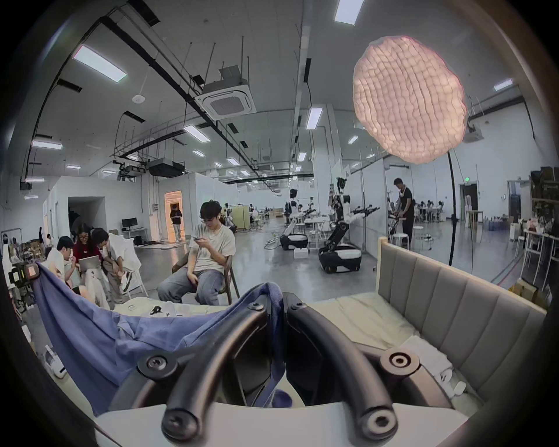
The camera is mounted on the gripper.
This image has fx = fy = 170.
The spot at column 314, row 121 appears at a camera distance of 3.87 m.
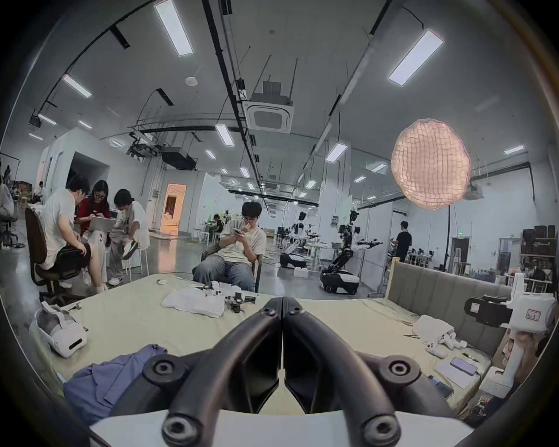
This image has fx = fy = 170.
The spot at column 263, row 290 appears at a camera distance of 2.62 m.
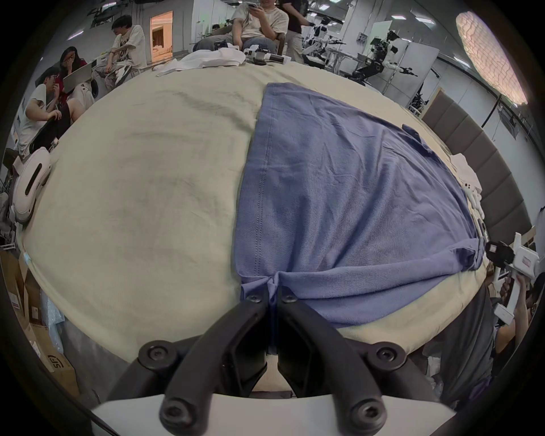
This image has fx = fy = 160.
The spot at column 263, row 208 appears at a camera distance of 0.14 m.
